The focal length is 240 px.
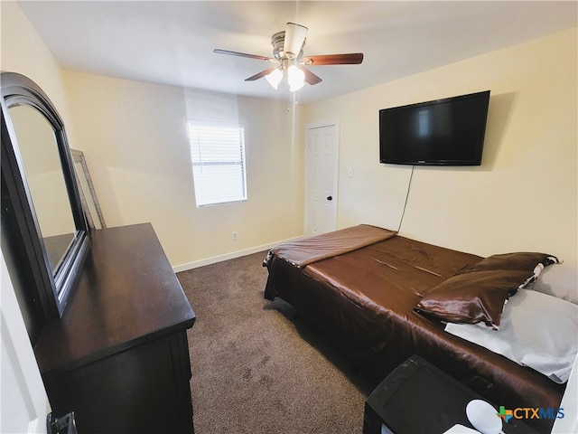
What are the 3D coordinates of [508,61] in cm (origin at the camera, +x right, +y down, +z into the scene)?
(181, -128, 198)

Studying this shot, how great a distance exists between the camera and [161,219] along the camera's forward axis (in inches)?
121

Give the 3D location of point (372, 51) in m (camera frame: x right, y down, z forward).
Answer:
(0.70, -1.38, 2.01)

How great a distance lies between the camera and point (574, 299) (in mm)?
1480

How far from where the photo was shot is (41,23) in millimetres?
1539

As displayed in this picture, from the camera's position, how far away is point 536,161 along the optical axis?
1.93 m

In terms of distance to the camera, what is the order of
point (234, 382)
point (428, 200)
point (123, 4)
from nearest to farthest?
point (123, 4)
point (234, 382)
point (428, 200)

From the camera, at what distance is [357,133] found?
3.25 metres

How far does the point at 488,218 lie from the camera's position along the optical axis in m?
2.24

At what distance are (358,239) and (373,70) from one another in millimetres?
1750

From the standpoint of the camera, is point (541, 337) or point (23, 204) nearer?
point (23, 204)

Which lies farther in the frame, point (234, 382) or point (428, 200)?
point (428, 200)

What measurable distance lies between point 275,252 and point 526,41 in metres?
2.67

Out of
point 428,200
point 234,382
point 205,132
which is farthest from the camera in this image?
point 205,132

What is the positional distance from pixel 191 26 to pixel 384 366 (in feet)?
8.32

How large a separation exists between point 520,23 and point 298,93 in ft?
7.38

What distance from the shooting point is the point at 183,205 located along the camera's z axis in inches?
126

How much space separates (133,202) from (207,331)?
178 centimetres

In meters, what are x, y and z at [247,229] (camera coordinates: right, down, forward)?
(-0.65, 0.19, 3.83)

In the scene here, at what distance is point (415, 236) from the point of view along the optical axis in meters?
2.82

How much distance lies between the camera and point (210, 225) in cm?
347

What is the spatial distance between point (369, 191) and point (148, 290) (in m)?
2.83

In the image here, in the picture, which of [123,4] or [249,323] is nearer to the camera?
[123,4]
